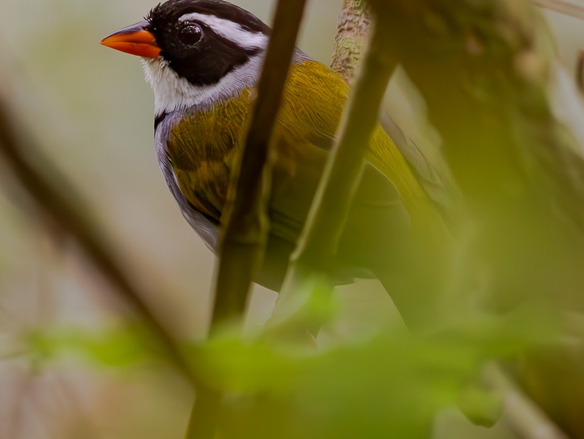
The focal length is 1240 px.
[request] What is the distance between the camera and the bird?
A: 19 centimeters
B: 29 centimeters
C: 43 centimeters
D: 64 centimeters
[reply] B: 29 centimeters
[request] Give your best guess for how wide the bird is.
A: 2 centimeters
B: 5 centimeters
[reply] B: 5 centimeters
